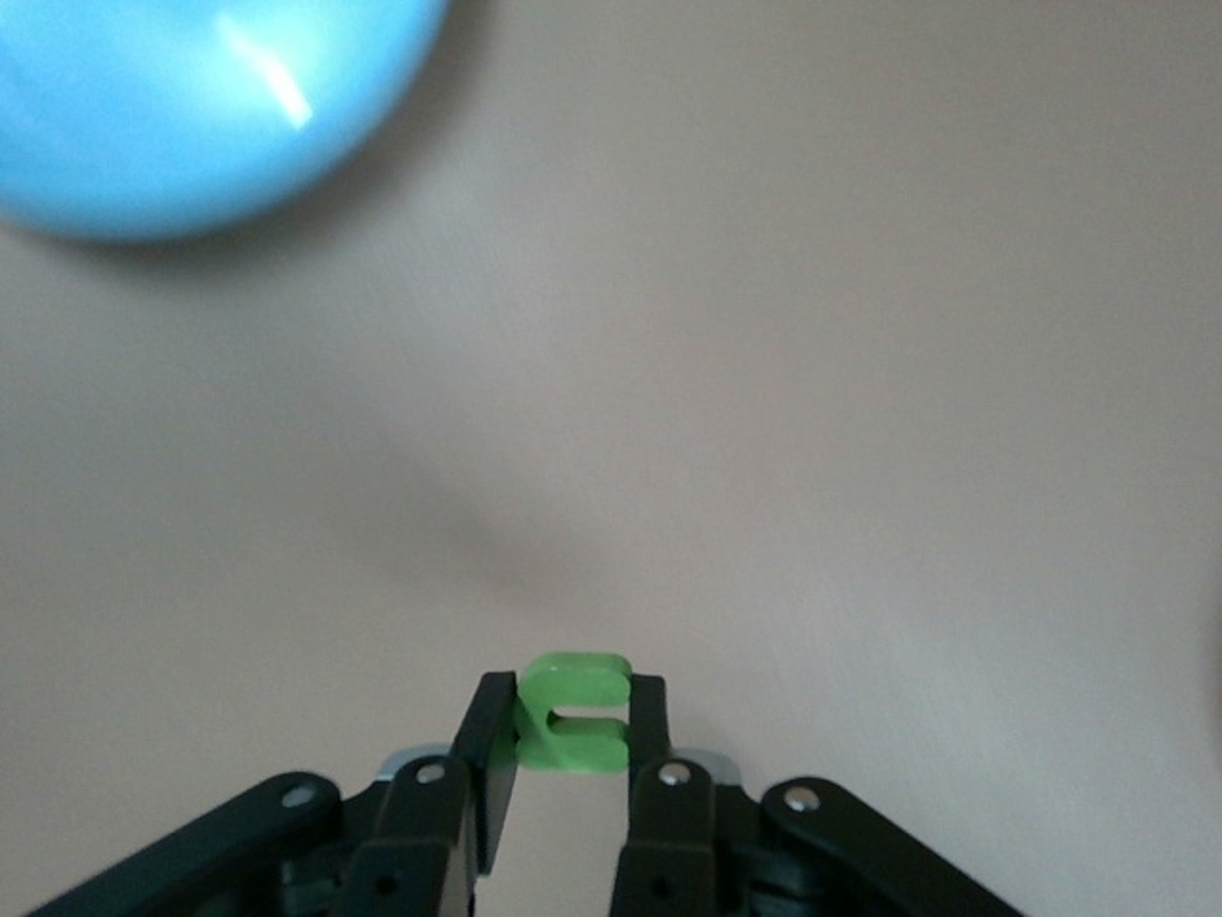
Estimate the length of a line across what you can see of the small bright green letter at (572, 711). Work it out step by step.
Actual size ≈ 2.4 cm
Opposite edges: (570, 770), (575, 653)
Size in the image = √((575 − 570)² + (770 − 653)²) = 117 px
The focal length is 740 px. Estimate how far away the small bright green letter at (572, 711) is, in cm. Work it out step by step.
Distance from the camera = focal length × actual size ÷ size in the image = 740 × 2.4 ÷ 117 = 15.2 cm
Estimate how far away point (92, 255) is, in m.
0.23
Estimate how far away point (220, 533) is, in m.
0.23
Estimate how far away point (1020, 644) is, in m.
0.23
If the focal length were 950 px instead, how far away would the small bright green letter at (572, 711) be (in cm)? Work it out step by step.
Distance from the camera = focal length × actual size ÷ size in the image = 950 × 2.4 ÷ 117 = 19.5 cm
